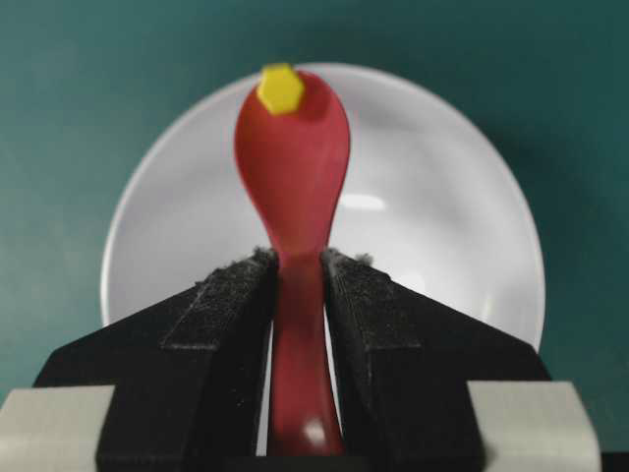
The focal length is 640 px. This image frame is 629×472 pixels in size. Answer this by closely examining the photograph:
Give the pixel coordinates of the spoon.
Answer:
[293,167]

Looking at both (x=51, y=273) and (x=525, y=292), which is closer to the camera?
(x=525, y=292)

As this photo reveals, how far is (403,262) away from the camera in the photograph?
0.259 meters

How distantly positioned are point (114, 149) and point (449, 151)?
0.167 meters

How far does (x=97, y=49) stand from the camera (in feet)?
1.040

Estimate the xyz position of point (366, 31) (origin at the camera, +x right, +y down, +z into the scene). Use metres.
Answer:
(0.025, -0.097, 0.291)

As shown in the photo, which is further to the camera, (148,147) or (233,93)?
(148,147)

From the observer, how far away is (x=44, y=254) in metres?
0.312

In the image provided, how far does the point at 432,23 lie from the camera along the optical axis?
0.286 meters

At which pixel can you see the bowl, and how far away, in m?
(442,226), 0.246 m

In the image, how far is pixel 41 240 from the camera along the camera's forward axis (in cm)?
31.3

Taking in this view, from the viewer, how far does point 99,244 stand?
30.7cm

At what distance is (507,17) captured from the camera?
280mm

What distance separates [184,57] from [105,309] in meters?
0.140

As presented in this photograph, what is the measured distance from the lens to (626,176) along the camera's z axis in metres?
0.264

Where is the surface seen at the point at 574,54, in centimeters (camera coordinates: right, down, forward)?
(11.3, -8.2, 27.3)

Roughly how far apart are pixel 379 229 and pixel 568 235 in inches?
3.12

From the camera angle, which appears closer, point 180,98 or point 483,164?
point 483,164

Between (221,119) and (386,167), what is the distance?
6.7 cm
